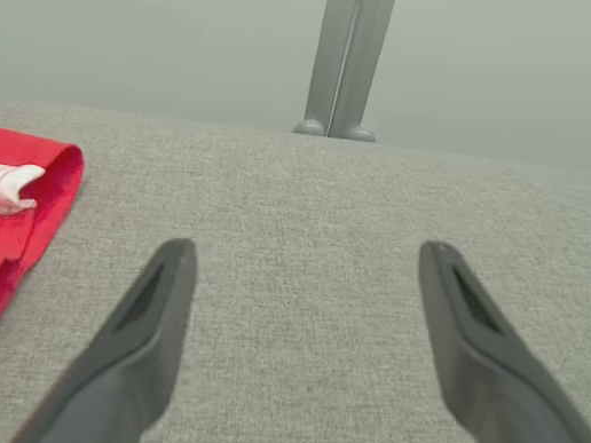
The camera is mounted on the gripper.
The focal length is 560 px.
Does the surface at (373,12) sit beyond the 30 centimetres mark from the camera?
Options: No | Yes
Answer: Yes
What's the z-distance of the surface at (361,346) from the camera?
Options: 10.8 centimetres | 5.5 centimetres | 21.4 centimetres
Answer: 21.4 centimetres
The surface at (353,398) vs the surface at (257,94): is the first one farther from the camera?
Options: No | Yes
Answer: No
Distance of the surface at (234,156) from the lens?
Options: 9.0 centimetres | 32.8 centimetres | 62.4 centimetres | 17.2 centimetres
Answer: 32.8 centimetres
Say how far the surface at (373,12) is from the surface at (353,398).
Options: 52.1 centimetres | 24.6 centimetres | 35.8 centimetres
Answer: 52.1 centimetres
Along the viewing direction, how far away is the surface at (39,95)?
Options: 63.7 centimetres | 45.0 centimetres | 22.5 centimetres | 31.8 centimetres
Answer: 63.7 centimetres
